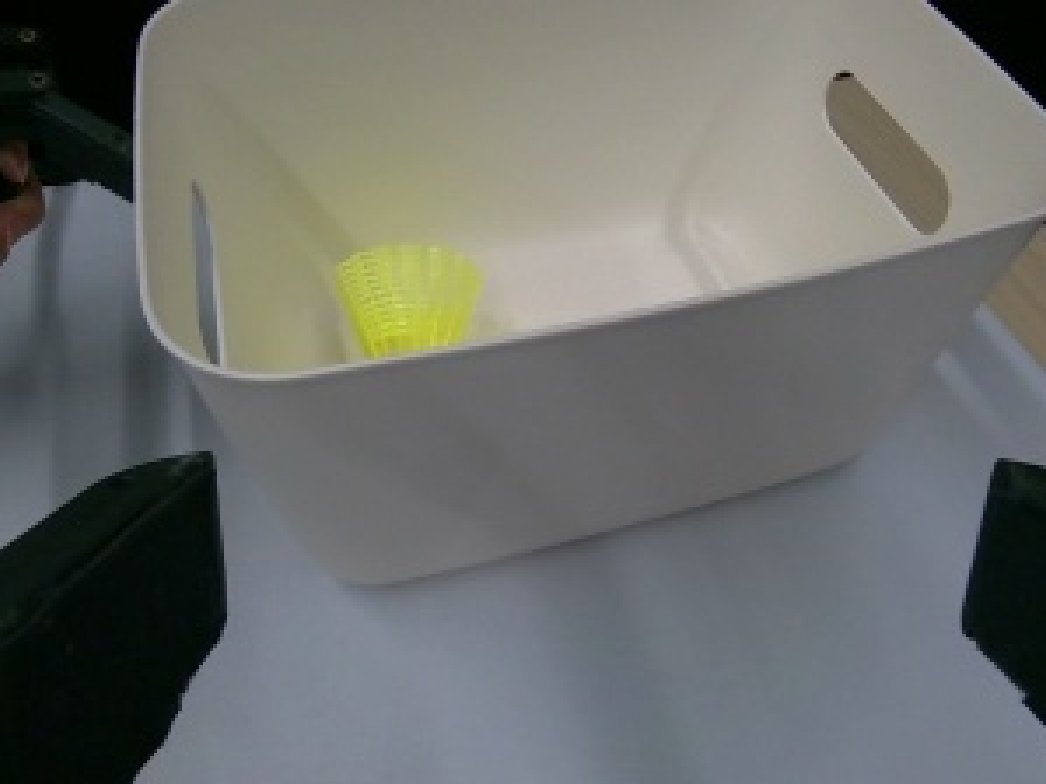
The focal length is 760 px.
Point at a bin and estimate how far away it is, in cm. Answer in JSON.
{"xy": [617, 421], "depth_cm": 22.3}
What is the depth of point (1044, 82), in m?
1.206
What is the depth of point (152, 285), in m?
0.185
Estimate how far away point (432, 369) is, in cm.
17.7
